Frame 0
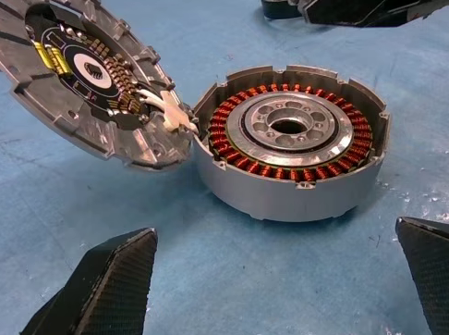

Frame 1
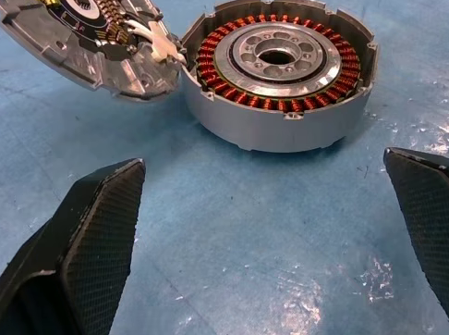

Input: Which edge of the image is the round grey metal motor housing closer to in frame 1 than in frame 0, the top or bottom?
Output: top
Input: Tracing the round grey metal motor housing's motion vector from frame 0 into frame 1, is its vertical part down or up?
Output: up
